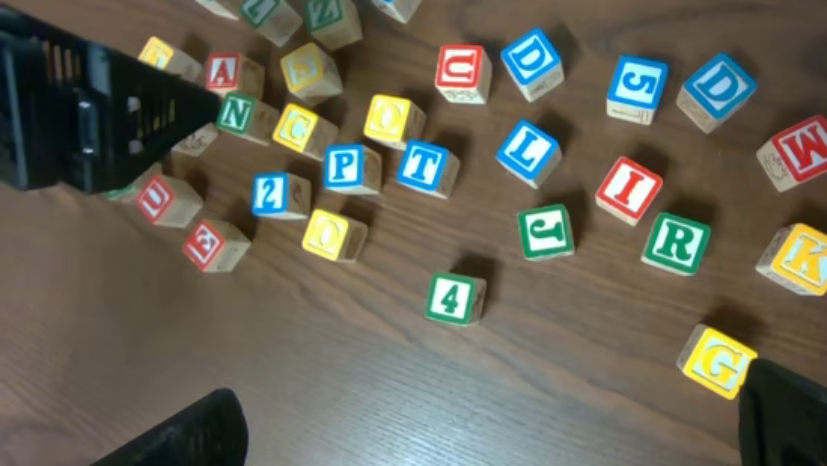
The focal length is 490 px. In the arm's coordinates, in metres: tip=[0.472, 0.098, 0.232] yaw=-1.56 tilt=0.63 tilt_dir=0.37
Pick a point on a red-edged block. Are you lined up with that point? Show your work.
Red-edged block: at (630, 186)
Spot straight below the gripper: (565, 343)
Offset right in the picture ≈ 0.043 m
Offset up in the picture ≈ 0.096 m
Picture right, in the arm's axes = (cos(yaw), sin(yaw)) = (cos(-1.56), sin(-1.56)) = (0.011, -1.000)
Picture up, in the arm's axes = (-sin(yaw), cos(yaw)) = (1.000, 0.011)
Move = offset right * picture right + offset up * picture up = 0.043 * (0.011, -1.000) + 0.096 * (1.000, 0.011) = (0.096, -0.042) m
New position = tip + move = (0.472, 0.098) + (0.096, -0.042) = (0.568, 0.056) m
Distance to move = sqrt(0.096^2 + (-0.042)^2) = 0.105 m
Lined up (within 0.02 m)? 0.105 >= 0.02, so no
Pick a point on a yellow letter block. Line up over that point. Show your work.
Yellow letter block: at (714, 359)
Spot straight below the gripper: (565, 343)
Offset right in the picture ≈ 0.085 m
Offset up in the picture ≈ -0.005 m
Picture right, in the arm's axes = (cos(yaw), sin(yaw)) = (cos(-1.56), sin(-1.56)) = (0.011, -1.000)
Picture up, in the arm's axes = (-sin(yaw), cos(yaw)) = (1.000, 0.011)
Move = offset right * picture right + offset up * picture up = 0.085 * (0.011, -1.000) + (-0.005) * (1.000, 0.011) = (-0.004, -0.085) m
New position = tip + move = (0.472, 0.098) + (-0.004, -0.085) = (0.468, 0.013) m
Distance to move = sqrt((-0.004)^2 + (-0.085)^2) = 0.085 m
Already lined up (within 0.02 m)? 0.085 >= 0.02, so no
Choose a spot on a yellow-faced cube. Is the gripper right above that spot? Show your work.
Yellow-faced cube: at (396, 118)
Spot straight below the gripper: (565, 343)
Offset right in the picture ≈ -0.109 m
Offset up in the picture ≈ 0.151 m
Picture right, in the arm's axes = (cos(yaw), sin(yaw)) = (cos(-1.56), sin(-1.56)) = (0.011, -1.000)
Picture up, in the arm's axes = (-sin(yaw), cos(yaw)) = (1.000, 0.011)
Move = offset right * picture right + offset up * picture up = -0.109 * (0.011, -1.000) + 0.151 * (1.000, 0.011) = (0.150, 0.111) m
New position = tip + move = (0.472, 0.098) + (0.150, 0.111) = (0.622, 0.209) m
Distance to move = sqrt(0.150^2 + 0.111^2) = 0.187 m
Lined up (within 0.02 m)? 0.187 >= 0.02, so no
